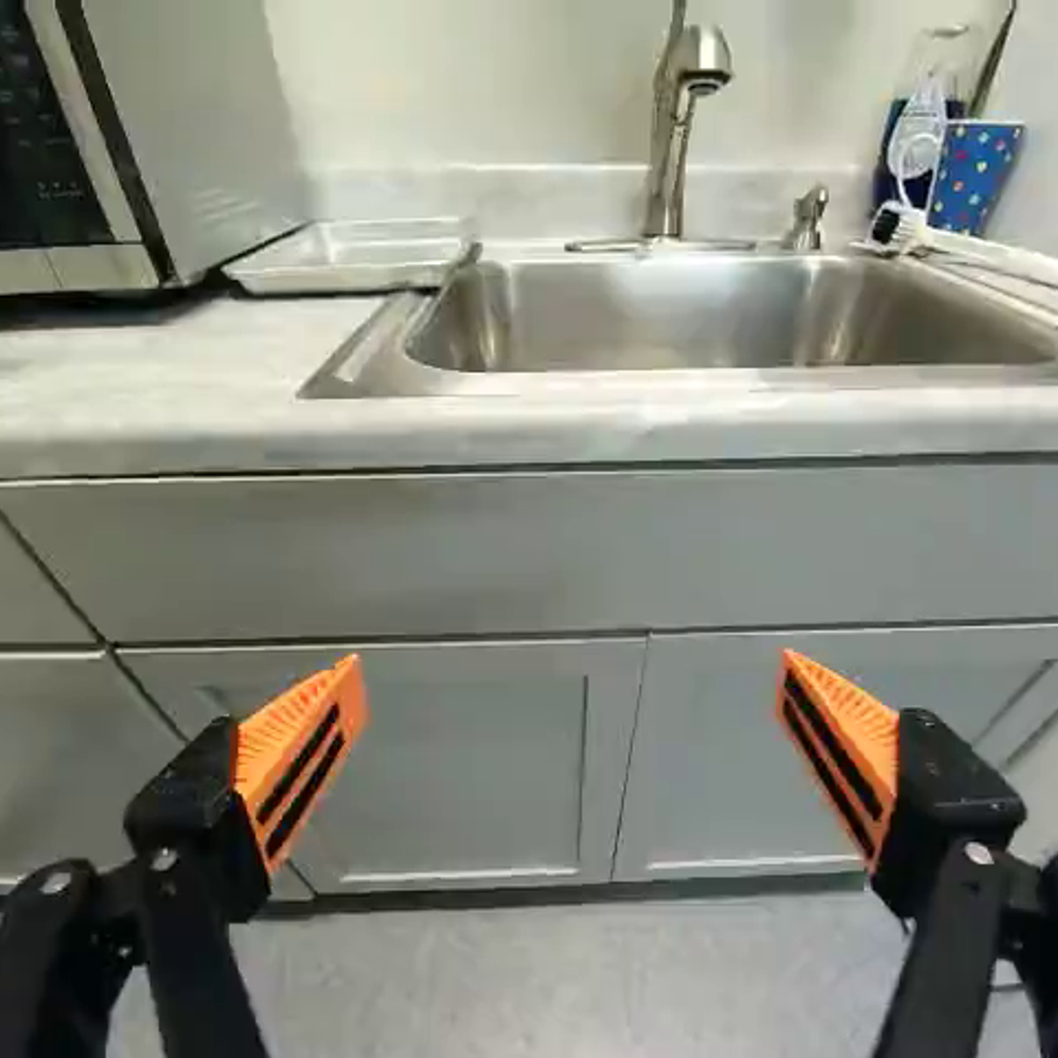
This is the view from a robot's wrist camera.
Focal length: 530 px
1. The countertop and the cabinets: distance?
A. 10.4 cm
B. 20.3 cm
C. 39.5 cm
C. 39.5 cm
2. Is the blue patterned cup more than 20 cm in width?
A. No
B. Yes
A. No
3. I need to know which is nearer the camera, the countertop or the cabinets.
A. the cabinets
B. the countertop
B. the countertop
